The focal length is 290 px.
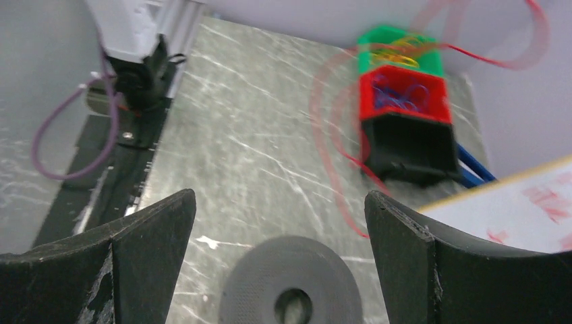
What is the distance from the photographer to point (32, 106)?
501mm

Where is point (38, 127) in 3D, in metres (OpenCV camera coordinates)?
(-0.427, -0.055, 0.488)

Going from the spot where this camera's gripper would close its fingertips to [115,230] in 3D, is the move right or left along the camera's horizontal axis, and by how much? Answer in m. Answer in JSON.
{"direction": "left", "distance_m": 0.049}

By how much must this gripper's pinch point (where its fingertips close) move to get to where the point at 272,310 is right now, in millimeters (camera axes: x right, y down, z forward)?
(-20, 182, 241)

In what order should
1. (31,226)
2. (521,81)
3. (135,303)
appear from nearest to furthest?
1. (135,303)
2. (31,226)
3. (521,81)

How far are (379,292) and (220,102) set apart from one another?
459 mm

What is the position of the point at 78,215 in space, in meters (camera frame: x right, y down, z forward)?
(-0.327, 0.084, 0.445)

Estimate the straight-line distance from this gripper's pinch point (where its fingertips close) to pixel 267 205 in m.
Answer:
0.38

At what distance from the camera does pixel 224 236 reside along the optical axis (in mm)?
482

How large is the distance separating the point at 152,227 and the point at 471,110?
826mm

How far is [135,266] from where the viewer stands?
0.09 meters

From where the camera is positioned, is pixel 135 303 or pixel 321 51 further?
pixel 321 51

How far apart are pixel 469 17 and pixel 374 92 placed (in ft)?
0.91

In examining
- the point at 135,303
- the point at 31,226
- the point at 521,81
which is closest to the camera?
the point at 135,303

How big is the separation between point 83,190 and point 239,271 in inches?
11.23

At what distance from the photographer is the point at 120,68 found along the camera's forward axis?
0.43m

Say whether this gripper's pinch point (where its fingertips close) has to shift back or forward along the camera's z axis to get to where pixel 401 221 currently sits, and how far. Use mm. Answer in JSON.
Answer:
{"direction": "back", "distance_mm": 49}

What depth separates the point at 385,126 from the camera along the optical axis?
0.60 meters

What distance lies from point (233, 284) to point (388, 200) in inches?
13.08

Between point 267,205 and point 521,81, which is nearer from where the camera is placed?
point 267,205

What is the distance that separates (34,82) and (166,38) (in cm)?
25.3

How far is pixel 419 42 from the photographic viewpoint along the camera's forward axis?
0.69 meters

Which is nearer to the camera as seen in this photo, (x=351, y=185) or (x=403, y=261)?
(x=403, y=261)

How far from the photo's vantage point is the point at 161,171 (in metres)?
0.51

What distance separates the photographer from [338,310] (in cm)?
40.6

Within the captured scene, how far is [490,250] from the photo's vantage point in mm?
71

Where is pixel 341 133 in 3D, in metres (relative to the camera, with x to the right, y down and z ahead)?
(0.106, -0.058, 0.619)
